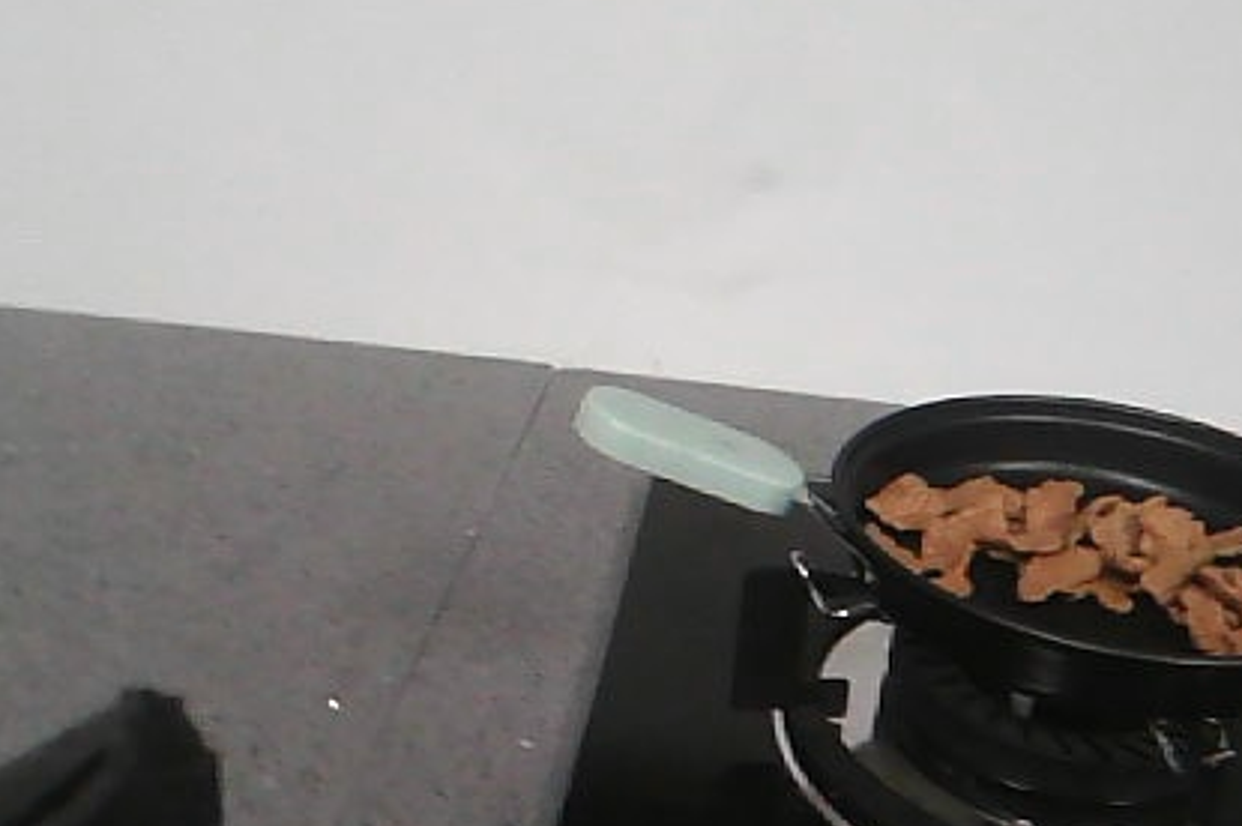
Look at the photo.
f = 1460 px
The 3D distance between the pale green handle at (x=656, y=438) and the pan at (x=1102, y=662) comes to 12.7 centimeters.
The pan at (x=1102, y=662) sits 36.1 centimeters from the camera.
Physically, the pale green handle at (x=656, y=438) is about 6.4 centimeters in length.
